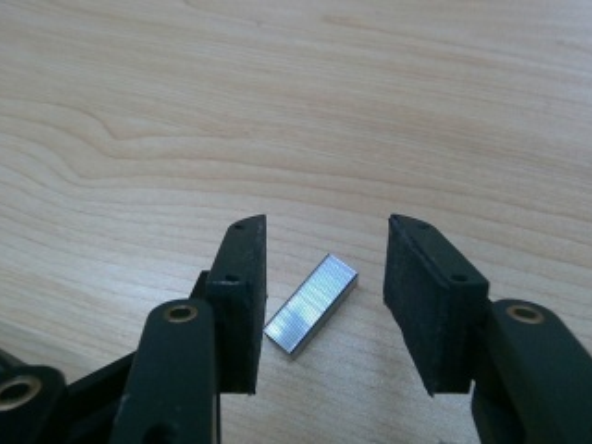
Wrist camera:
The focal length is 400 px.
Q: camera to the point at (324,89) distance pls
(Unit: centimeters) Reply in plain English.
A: The distance from the camera to the point at (324,89) is 19.3 cm.
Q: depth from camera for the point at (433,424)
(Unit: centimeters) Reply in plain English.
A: The estimated depth of the point at (433,424) from the camera is 11.9 cm.
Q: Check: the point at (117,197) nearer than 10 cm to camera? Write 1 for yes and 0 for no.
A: 0
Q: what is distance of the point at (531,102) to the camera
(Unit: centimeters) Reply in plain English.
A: The point at (531,102) lies at roughly 17.5 cm from the camera.
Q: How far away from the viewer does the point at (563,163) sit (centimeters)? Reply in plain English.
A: The estimated depth of the point at (563,163) from the camera is 15.8 cm.
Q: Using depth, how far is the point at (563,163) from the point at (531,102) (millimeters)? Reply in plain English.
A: Between the point at (563,163) and the point at (531,102), the distance is 34 mm.
